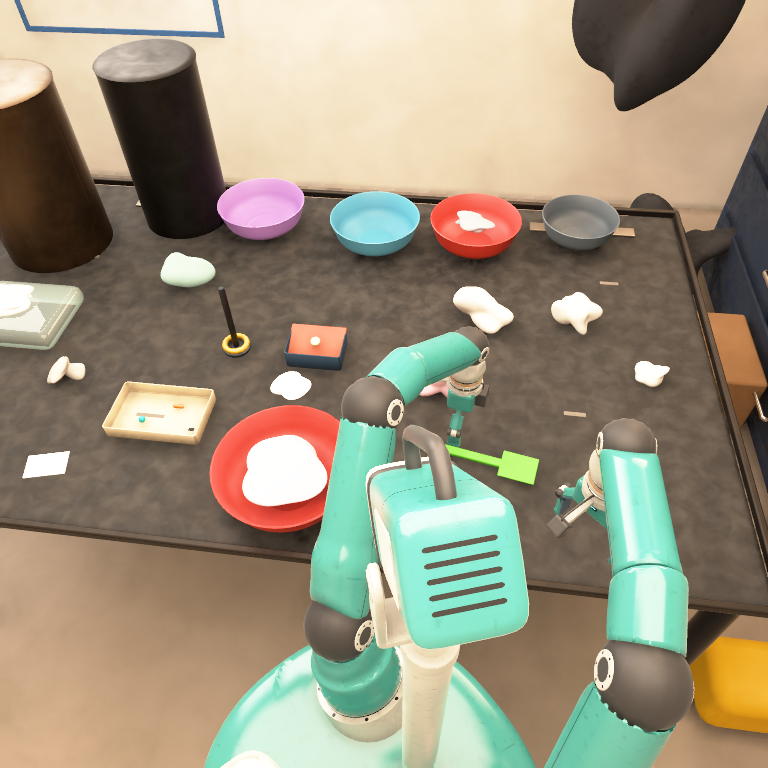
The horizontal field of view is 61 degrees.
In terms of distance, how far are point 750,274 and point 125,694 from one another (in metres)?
2.605

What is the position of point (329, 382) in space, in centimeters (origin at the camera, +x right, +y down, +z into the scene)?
(-13.3, -0.4, 158.6)

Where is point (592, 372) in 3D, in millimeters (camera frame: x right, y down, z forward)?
(509, -28, 1591)

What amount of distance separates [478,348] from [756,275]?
1788 mm

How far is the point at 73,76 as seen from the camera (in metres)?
3.282

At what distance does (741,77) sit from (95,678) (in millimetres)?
3409

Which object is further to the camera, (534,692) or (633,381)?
(534,692)

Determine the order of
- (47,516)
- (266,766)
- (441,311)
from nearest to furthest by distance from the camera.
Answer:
(266,766) → (47,516) → (441,311)

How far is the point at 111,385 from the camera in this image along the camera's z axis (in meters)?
1.594

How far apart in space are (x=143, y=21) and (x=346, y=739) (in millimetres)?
3189

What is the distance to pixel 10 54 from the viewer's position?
3.239 m

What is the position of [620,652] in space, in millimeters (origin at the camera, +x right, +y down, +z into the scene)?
(236, 268, 651)

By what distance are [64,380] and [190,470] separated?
0.454 meters

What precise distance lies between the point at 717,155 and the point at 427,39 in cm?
149.8

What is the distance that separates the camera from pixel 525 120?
314.2 cm

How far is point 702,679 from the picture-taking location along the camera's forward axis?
1.741 meters

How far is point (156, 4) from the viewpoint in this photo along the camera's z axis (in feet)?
9.737

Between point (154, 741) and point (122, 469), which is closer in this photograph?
point (122, 469)

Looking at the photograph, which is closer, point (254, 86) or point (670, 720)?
point (670, 720)

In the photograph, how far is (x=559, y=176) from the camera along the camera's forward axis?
3.336 meters

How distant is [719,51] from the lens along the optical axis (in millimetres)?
2803

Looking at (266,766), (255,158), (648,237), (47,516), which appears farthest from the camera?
(255,158)

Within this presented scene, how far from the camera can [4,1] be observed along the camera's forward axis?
3049mm
